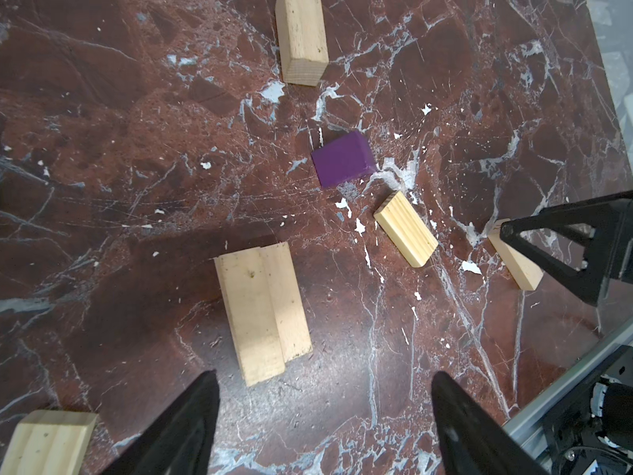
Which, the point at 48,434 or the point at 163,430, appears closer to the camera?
the point at 163,430

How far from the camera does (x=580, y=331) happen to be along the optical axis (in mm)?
321

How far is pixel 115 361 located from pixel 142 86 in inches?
6.48

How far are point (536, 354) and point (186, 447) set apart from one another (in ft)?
1.188

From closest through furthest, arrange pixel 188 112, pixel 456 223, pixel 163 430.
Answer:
pixel 163 430 → pixel 188 112 → pixel 456 223

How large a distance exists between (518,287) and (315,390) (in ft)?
0.822

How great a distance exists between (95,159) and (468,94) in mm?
348

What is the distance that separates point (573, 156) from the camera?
0.354 metres

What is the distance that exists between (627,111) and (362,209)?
556 millimetres

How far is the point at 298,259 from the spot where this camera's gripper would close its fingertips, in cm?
12.1

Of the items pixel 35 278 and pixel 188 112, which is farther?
pixel 188 112

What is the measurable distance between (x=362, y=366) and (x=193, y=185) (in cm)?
18.3

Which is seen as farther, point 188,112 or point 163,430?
point 188,112

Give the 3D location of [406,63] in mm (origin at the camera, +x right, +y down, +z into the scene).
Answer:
(92, -165, 266)

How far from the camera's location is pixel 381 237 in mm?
236

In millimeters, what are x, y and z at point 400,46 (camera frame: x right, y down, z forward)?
(86, -180, 266)

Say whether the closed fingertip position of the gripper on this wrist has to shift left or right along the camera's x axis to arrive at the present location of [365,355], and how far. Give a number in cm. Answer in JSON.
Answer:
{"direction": "right", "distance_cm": 3.7}

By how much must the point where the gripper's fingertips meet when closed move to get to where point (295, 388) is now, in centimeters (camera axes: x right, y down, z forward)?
(-1.9, 5.4, 10.4)

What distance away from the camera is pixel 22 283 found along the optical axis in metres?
0.155

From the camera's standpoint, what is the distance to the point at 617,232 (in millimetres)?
162

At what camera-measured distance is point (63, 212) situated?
0.164 metres

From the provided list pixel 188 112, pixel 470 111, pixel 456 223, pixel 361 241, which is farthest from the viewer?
pixel 470 111

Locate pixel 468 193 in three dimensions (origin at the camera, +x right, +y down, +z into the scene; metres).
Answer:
(0.163, -0.044, 0.278)

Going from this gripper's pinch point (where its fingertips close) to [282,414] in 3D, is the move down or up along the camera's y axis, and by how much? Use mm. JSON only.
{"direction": "down", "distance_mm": 68}

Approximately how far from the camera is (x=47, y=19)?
0.170 m

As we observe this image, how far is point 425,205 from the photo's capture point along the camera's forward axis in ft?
0.841

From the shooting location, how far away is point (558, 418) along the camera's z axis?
27.4 centimetres
